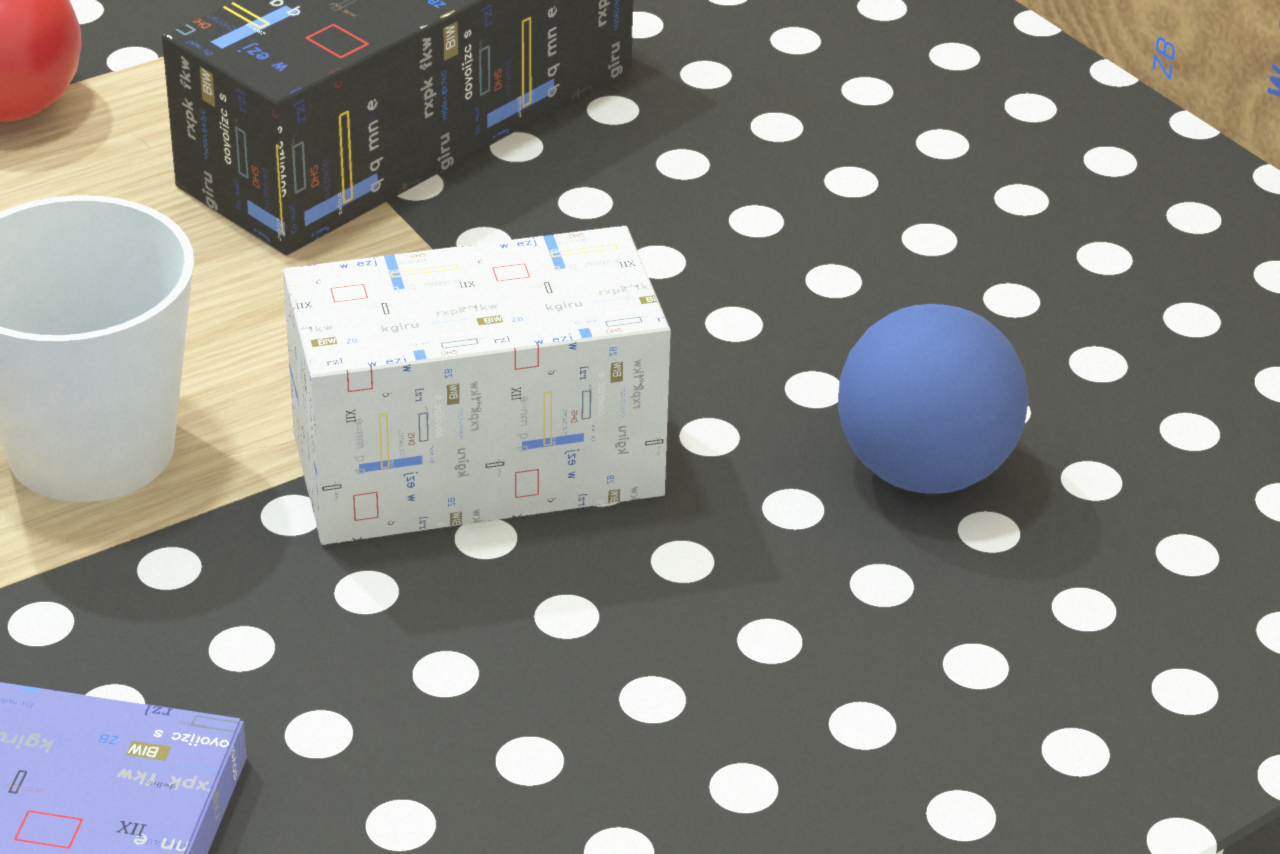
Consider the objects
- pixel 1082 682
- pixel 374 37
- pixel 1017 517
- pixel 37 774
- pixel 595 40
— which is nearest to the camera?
pixel 37 774

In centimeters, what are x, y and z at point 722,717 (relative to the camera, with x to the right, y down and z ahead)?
(2.7, 9.5, 97.8)

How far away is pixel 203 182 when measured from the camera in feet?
3.90

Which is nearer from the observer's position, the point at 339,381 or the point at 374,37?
the point at 339,381

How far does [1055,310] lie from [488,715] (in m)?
0.31

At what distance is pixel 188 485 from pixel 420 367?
0.374 feet

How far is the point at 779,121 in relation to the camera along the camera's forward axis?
4.109 feet

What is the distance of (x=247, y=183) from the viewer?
3.821ft

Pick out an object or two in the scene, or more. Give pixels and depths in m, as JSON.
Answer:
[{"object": "cup", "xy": [96, 382], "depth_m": 1.011}, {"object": "ball", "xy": [933, 398], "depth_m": 1.023}]

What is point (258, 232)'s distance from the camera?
117.5 centimetres

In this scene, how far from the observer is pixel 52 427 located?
1.02 metres

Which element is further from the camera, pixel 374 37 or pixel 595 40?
pixel 595 40

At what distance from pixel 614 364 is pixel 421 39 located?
21.3cm

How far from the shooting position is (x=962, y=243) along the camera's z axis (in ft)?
3.90

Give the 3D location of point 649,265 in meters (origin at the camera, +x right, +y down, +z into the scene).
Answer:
(0.004, -0.063, 1.171)

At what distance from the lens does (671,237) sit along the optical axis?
1.19m

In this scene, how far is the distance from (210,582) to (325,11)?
0.27 m

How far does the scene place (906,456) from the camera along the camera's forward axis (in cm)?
103.2
